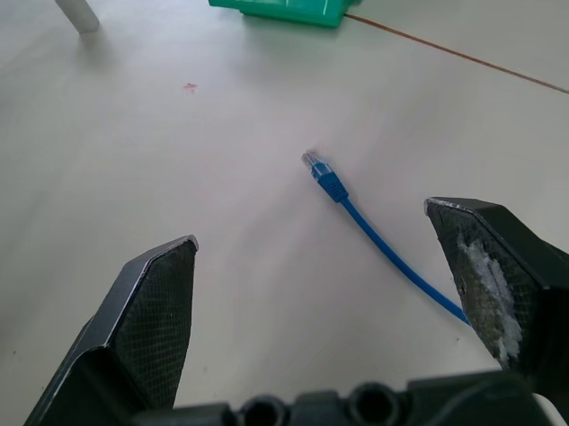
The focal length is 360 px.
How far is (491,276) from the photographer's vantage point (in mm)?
71

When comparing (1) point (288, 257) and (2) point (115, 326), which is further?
(1) point (288, 257)

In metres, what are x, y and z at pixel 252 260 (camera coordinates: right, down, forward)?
(-0.019, 0.027, 0.207)

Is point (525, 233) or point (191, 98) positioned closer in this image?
point (525, 233)

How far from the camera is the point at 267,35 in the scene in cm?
30.8

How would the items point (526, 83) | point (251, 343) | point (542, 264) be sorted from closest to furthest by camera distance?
point (542, 264)
point (251, 343)
point (526, 83)

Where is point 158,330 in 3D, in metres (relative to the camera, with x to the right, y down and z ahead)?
(-0.026, 0.024, 0.073)

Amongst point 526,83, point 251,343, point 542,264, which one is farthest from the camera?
point 526,83

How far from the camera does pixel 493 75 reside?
0.27 m

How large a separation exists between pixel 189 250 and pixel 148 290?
2.9 centimetres

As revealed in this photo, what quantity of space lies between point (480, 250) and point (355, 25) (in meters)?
0.28

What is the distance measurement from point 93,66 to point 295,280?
25.9 cm

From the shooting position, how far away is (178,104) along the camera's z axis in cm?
27.8

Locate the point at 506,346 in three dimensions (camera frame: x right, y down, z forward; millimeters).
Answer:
(43, 26, 69)

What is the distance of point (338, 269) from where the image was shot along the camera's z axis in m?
0.20

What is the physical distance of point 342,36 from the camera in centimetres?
29.8

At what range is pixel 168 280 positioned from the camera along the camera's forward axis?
3.21 inches

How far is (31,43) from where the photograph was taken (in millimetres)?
317

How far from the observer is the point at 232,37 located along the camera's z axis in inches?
12.28

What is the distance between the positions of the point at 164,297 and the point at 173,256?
0.01 m

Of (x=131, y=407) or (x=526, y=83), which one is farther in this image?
(x=526, y=83)

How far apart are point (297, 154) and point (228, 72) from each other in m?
0.10
